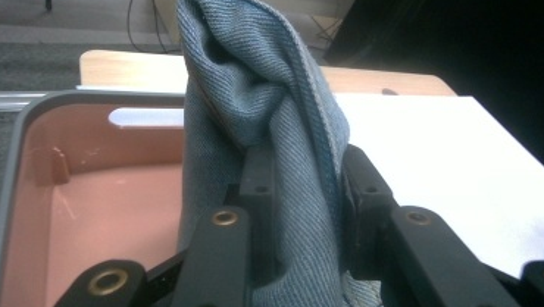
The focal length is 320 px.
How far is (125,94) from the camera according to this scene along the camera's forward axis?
251 millimetres

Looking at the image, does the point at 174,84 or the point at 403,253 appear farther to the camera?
the point at 174,84

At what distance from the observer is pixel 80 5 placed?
144.6 centimetres

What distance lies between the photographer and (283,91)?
0.314 feet

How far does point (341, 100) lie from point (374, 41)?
4.091 feet

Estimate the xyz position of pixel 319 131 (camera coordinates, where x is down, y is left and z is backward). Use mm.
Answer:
(-6, -13, -90)

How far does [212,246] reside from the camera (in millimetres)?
62

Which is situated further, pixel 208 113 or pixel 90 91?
pixel 90 91

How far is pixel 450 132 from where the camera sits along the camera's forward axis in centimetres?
58.9

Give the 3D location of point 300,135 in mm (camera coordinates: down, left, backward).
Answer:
(-5, -8, -92)

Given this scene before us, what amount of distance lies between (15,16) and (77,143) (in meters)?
1.437

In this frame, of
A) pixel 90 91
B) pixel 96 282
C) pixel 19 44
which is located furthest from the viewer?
pixel 19 44

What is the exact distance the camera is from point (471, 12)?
1315 millimetres

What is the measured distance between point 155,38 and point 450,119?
1.344 meters

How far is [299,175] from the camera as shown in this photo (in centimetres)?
8.9

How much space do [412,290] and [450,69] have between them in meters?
1.584

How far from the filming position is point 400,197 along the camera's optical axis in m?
0.425

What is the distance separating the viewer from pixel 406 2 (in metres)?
1.443

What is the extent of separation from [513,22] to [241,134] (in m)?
1.504

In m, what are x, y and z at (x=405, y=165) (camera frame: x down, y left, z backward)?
(0.017, -0.198, -0.474)

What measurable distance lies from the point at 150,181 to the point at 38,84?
110.2 centimetres

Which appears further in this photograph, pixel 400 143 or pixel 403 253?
pixel 400 143

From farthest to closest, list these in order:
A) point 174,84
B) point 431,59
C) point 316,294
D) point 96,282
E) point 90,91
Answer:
point 431,59, point 174,84, point 90,91, point 316,294, point 96,282
